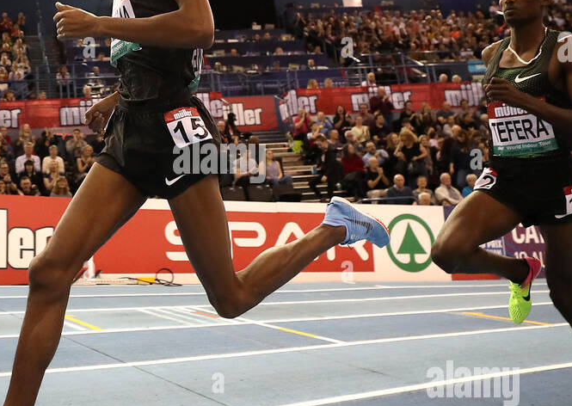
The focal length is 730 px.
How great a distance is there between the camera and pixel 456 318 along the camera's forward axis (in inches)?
314

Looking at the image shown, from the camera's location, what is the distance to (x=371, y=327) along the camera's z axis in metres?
7.27

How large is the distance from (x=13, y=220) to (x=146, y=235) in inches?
82.7

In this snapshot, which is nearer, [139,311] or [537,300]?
[139,311]

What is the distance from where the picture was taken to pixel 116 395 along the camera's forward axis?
418 cm

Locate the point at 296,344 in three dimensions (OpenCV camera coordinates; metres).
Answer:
(0.08, 1.19, 6.17)

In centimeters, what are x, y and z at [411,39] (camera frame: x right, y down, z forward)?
(466, -611, 2795)

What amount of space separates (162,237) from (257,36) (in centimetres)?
1756

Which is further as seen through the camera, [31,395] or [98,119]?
[98,119]

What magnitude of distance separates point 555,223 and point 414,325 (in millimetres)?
3649

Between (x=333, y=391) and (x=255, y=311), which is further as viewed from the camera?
(x=255, y=311)

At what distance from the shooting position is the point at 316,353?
5726 millimetres

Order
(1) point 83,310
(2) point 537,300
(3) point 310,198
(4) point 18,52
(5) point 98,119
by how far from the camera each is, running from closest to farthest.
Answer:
(5) point 98,119 → (1) point 83,310 → (2) point 537,300 → (3) point 310,198 → (4) point 18,52

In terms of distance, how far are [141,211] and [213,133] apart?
9.27m

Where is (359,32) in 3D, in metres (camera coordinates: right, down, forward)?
(2.71, -6.44, 27.92)

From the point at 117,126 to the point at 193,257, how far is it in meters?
0.59

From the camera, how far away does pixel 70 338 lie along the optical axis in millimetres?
6080

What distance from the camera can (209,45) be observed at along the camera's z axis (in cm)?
269

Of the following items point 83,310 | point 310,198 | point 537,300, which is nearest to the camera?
point 83,310

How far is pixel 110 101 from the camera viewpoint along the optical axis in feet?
10.2

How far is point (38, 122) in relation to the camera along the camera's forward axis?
57.2ft

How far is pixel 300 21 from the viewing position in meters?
28.6

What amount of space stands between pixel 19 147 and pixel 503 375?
11.6 metres
